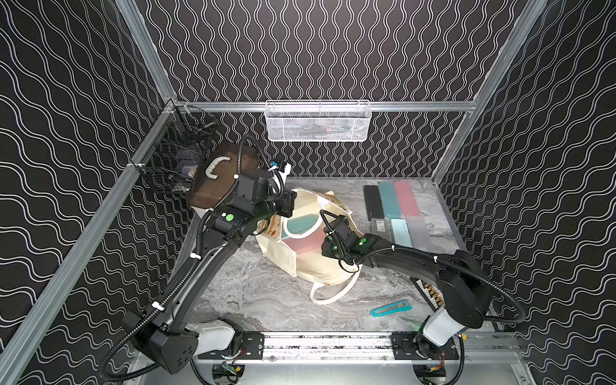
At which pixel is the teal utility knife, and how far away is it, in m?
(395, 307), 0.834 m
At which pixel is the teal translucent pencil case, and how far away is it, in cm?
(392, 209), 109.0 cm
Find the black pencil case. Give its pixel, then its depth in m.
(374, 205), 1.119 m
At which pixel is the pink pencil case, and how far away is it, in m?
(409, 206), 1.120 m
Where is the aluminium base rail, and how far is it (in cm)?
(288, 344), 77.5 cm
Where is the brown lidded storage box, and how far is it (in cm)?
(222, 165), 101.1 cm
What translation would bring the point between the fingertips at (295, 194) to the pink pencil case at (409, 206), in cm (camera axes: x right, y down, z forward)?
50.8, 4.1, 40.2
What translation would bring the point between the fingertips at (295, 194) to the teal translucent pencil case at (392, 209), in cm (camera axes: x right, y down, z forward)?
41.7, 5.2, 37.1
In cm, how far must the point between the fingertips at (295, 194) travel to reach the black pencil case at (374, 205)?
53.0
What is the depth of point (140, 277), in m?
0.779
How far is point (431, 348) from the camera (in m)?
0.653
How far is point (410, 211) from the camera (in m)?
1.096
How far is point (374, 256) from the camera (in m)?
0.587
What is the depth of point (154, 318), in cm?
38.8
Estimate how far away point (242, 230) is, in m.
0.481
